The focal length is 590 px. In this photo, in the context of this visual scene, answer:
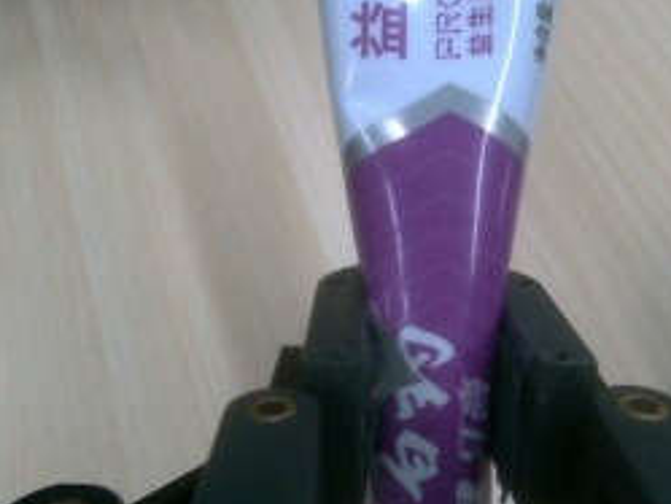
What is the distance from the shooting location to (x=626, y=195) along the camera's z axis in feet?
0.730

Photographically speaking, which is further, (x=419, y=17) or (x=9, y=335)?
(x=9, y=335)

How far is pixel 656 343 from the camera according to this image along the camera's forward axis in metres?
0.196

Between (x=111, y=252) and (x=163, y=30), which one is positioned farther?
(x=163, y=30)

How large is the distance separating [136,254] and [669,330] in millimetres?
192

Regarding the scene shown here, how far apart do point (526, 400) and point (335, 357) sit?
0.025m

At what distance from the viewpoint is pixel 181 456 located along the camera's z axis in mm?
185

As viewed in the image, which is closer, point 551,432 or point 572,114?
point 551,432

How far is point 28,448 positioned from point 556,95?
9.26 inches

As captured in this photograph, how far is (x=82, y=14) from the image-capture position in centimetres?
26.7

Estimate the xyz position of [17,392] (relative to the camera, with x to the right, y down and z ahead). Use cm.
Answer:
(-10.3, 4.6, 19.5)

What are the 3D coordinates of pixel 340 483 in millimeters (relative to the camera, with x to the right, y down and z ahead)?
(1, 30, 74)

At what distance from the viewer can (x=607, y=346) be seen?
196 mm

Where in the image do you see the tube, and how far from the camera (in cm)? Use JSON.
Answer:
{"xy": [435, 206], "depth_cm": 7.9}

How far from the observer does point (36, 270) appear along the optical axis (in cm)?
21.4

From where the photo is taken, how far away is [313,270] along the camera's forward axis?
0.211m

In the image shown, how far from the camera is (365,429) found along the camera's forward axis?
0.075m

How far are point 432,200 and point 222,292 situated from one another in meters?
0.142
